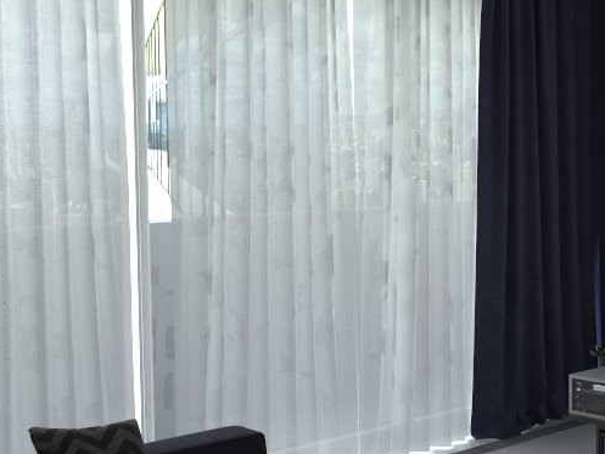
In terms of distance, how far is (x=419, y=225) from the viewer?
5.67 metres

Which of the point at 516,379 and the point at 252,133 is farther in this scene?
the point at 516,379

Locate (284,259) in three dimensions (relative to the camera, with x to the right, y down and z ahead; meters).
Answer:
(-0.09, 0.15, 5.01)

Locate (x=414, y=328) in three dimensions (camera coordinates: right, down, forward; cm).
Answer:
(57, 52, 559)

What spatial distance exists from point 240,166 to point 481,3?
1.88 m

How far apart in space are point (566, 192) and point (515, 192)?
49cm

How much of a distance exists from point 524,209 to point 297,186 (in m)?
1.70

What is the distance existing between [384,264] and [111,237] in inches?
61.4

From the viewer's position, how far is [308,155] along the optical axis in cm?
508

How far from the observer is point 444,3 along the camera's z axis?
5667mm

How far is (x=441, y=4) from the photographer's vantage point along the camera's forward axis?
5.67 meters

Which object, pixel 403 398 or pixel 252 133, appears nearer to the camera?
pixel 252 133

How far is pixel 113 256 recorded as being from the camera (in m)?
4.44

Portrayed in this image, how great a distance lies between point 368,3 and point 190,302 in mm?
1767

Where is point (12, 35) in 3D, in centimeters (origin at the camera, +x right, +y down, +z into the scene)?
(-113, -75, 413)

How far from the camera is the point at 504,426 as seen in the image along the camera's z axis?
616 cm

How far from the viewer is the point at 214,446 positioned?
4.02 m

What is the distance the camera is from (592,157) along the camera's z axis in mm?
6684

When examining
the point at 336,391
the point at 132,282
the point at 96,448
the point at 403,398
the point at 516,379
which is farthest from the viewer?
the point at 516,379

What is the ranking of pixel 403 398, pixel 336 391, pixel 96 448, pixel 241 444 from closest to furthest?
pixel 96 448 < pixel 241 444 < pixel 336 391 < pixel 403 398

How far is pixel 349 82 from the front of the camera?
17.2ft

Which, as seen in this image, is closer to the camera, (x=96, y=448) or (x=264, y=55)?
(x=96, y=448)

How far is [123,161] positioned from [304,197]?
39.4 inches
